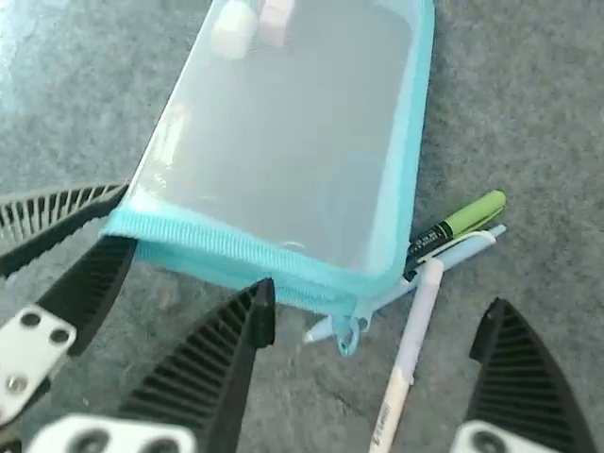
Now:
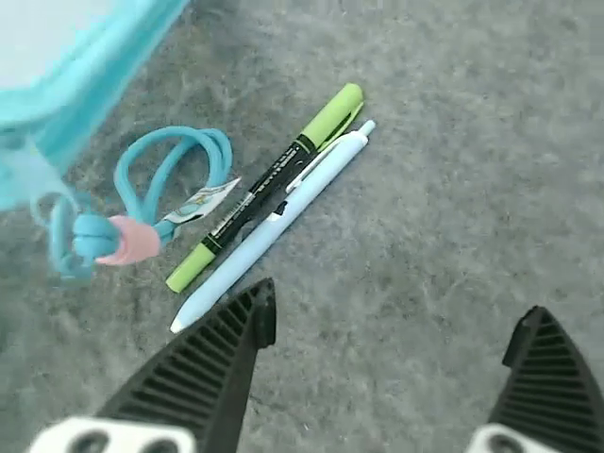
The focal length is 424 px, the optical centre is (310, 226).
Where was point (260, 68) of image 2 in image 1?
[427, 148]
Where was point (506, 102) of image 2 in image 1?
out of view
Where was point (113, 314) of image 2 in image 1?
hidden
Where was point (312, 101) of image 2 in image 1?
[460, 190]
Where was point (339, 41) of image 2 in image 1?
[498, 144]
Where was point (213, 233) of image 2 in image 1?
hidden
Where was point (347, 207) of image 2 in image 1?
[459, 287]
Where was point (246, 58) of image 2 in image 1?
hidden
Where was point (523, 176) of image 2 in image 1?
[603, 304]
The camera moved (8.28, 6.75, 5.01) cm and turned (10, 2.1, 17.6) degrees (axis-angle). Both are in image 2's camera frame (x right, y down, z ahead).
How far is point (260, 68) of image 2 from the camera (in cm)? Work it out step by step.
In image 1: (427, 148)
Lens distortion: small
With the camera's turn undone = (427, 148) rotated by (-10, -2.1, -17.6) degrees = (391, 194)
Parallax in x = 391 - 260 = 131 px
Pixels from centre = 391 - 310 = 81 px
Depth = (focal length · move right - pixels from centre · move ahead) / parallax = (424 · 8.28 - 81 · 5.01) / 131 = (3510.72 - 405.81) / 131 = 3104.91 / 131 = 23.7 cm
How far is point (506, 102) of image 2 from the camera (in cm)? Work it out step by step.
In image 1: out of view, so can't triangulate
Depth by eye ≈ 24.0 cm
